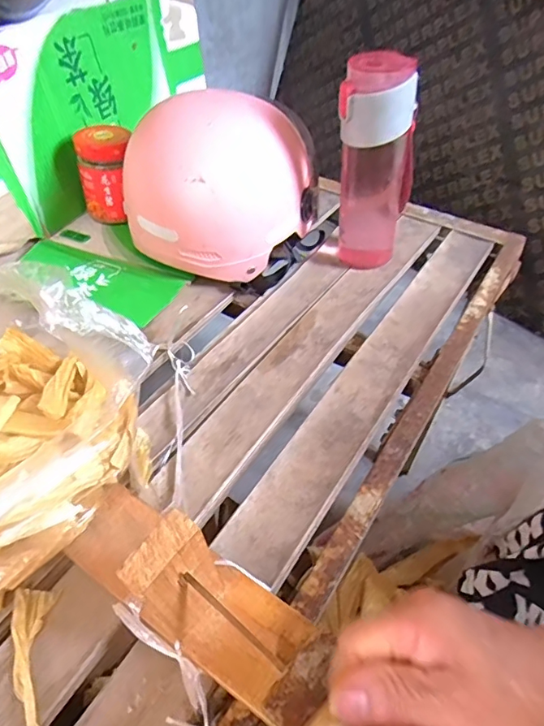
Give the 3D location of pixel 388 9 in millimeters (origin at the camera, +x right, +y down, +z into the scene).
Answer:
(290, -880, 1252)

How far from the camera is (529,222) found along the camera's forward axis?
1.182 meters

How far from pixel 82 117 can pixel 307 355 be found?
18.13 inches

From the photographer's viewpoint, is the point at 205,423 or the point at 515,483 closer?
the point at 205,423

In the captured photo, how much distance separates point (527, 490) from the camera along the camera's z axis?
48.0cm

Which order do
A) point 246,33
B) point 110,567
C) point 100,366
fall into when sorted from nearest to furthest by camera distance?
point 110,567 → point 100,366 → point 246,33

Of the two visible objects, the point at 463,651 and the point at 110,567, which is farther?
the point at 110,567

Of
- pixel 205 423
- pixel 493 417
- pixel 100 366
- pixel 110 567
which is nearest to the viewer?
pixel 110 567

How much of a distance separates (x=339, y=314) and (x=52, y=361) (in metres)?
0.298

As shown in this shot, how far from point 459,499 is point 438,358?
0.698 feet

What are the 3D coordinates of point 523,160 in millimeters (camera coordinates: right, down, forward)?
(586, -472, 1172)

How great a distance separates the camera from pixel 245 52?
4.582ft

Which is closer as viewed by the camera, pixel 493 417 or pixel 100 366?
pixel 100 366

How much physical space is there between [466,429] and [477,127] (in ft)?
2.417

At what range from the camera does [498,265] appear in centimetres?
64.0

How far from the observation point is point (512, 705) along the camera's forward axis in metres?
0.223

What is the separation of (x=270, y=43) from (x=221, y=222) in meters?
1.218

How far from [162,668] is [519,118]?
4.243 ft

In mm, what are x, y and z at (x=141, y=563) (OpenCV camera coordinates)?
(-64, 99, 248)

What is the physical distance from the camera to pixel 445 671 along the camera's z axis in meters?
0.230

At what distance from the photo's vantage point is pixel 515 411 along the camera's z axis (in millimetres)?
1035

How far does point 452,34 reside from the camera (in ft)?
3.910

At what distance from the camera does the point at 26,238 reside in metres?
0.615
